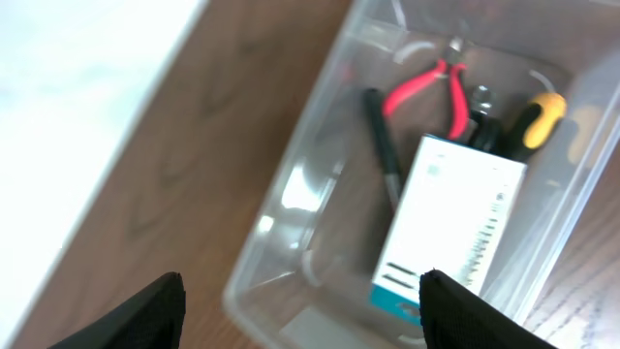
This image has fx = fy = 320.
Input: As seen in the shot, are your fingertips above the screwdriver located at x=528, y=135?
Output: no
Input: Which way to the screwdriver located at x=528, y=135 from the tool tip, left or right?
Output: right
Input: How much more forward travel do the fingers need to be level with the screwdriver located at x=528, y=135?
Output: 0.172 m
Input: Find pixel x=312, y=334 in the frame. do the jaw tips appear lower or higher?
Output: higher
